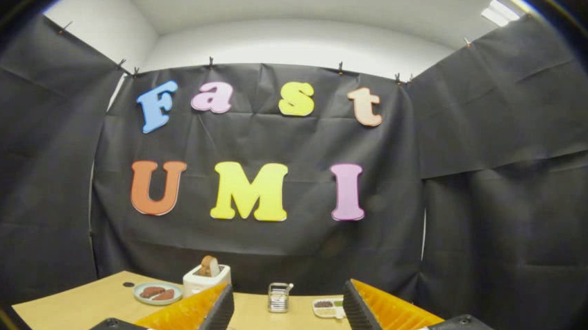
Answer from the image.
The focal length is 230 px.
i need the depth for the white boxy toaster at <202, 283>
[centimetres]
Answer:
54.4 centimetres
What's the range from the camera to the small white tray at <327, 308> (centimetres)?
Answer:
61.7 centimetres
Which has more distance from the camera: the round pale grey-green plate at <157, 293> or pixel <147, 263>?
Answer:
pixel <147, 263>
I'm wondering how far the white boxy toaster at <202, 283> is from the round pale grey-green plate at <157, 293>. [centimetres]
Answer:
29.0 centimetres
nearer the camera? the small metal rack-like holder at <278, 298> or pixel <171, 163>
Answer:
the small metal rack-like holder at <278, 298>
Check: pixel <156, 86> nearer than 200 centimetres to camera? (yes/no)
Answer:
yes
